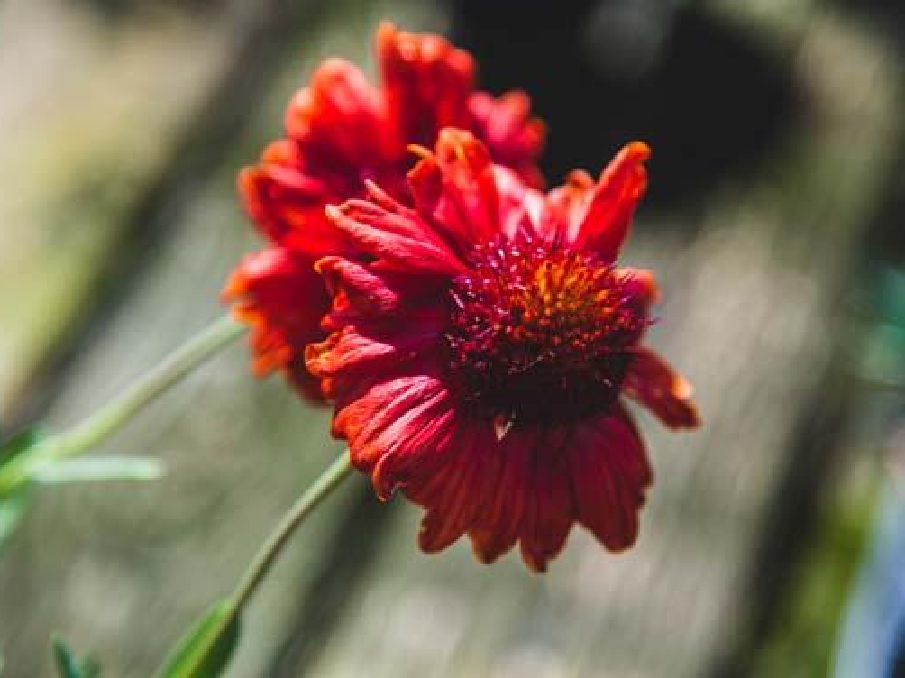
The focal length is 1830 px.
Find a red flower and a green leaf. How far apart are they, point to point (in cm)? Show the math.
Red flower: at (494, 350), depth ≈ 24.9 cm
Green leaf: at (100, 469), depth ≈ 29.2 cm
Gap across the image ≈ 6.7 cm
Depth gap = 29.2 - 24.9 = 4.3 cm
Straight-line distance = √(gap across the image² + depth gap²) = √(6.7² + 4.3²) = 8.0 cm
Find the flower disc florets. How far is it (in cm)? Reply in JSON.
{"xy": [539, 332], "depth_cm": 25.0}
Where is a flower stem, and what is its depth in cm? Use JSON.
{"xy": [116, 408], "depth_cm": 27.4}
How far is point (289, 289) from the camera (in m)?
0.261
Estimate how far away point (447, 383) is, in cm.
24.6
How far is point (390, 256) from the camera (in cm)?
24.0
